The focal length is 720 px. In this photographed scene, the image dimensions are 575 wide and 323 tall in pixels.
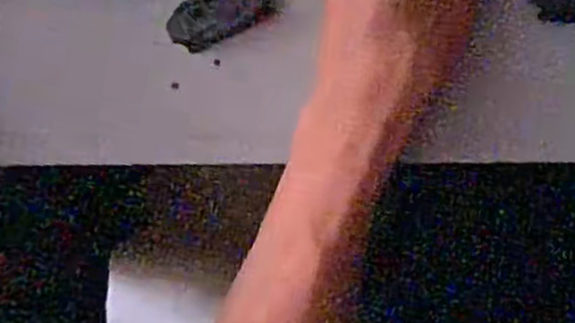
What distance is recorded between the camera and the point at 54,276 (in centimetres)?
61.4

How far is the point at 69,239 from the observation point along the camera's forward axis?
2.037 ft

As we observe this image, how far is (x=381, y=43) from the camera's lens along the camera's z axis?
0.262 meters

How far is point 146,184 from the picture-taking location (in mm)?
657

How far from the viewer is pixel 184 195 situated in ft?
2.211

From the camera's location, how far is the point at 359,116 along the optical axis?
27.5 centimetres

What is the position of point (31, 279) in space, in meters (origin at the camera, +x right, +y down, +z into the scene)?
(-0.196, 0.090, 0.602)

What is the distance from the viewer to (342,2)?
0.891 feet

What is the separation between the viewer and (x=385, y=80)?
265mm

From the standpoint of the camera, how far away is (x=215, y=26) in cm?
32.9

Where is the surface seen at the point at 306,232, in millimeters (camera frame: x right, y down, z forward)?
(9, 28, 295)
